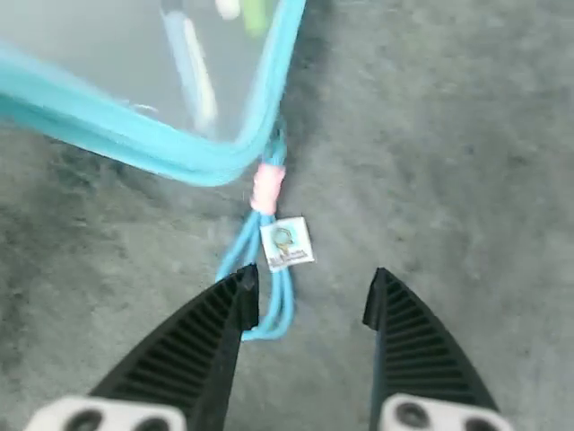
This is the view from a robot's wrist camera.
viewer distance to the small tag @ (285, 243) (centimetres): 25.2
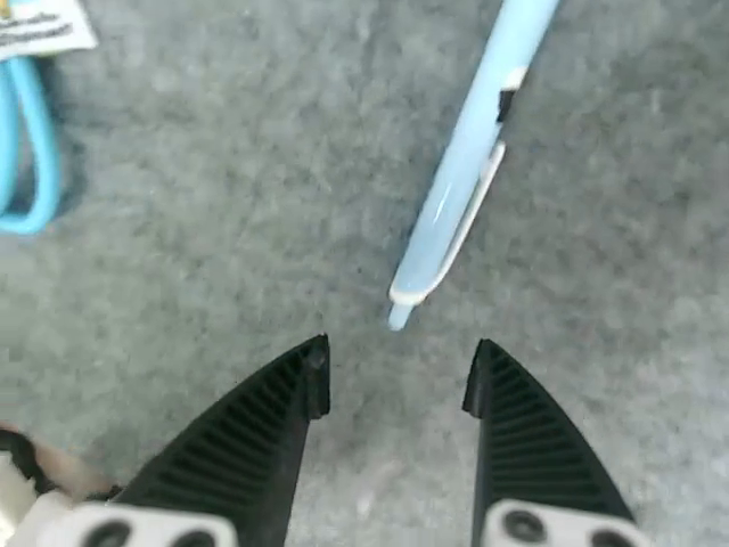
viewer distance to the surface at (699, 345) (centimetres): 16.1
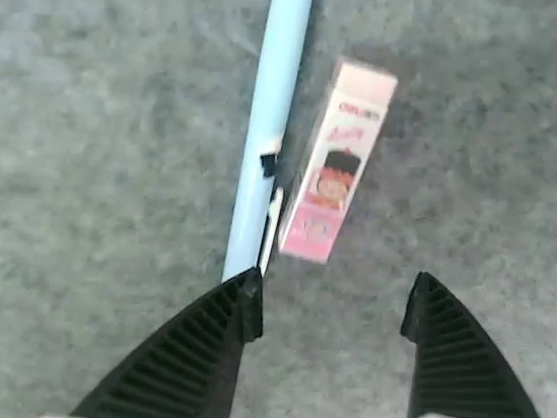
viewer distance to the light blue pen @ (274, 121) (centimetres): 13.3
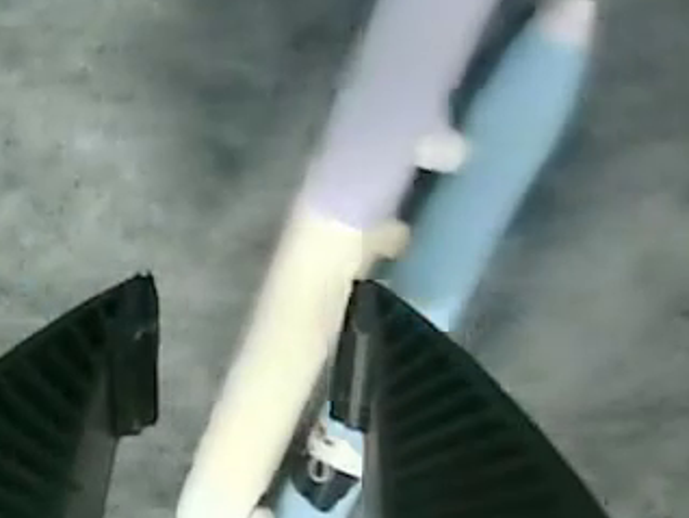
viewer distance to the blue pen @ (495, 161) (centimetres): 12.3
